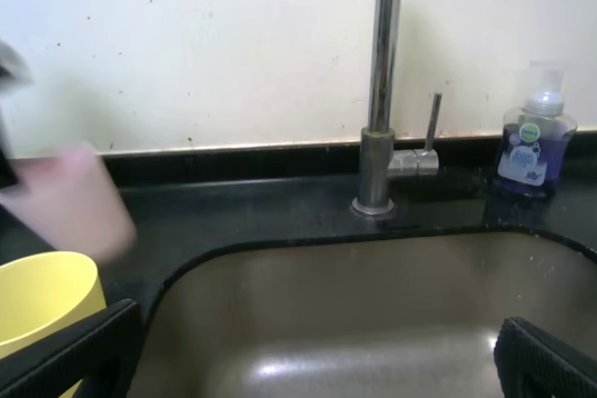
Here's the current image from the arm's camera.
Would you agree or disagree with calling it a mistake to say the faucet at (x=384, y=165) is left of the gripper from the camera's view?
Answer:
agree
If you cut out the yellow cup at (x=40, y=292) and the faucet at (x=384, y=165) and pasted them in a row reversing their left-to-right order, which would be leftmost, the faucet at (x=384, y=165) or the yellow cup at (x=40, y=292)?
Answer:
the faucet
If this photo were converted to a disparity image with closer points shown lighter, which would be lighter, the faucet at (x=384, y=165) or the yellow cup at (x=40, y=292)?
Answer:
the yellow cup
To keep clear of the yellow cup at (x=40, y=292), should the operator jog the gripper to the right or left, as seen in the camera image?
Answer:
right
